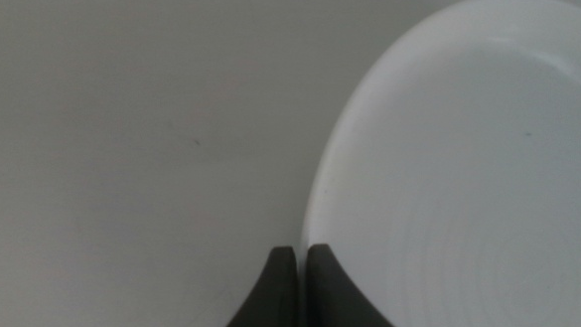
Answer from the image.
Query: Give me the depth of the surface at column 431, row 313. I need it in cm.
Result: 15.5 centimeters.
Query: Hey, which is nearer the camera, the surface at column 301, row 20 or the white bowl located at column 469, row 188?
Result: The white bowl located at column 469, row 188.
Query: For this image, determine the depth of the surface at column 549, row 28. I need it in cm.
Result: 17.3 centimeters.
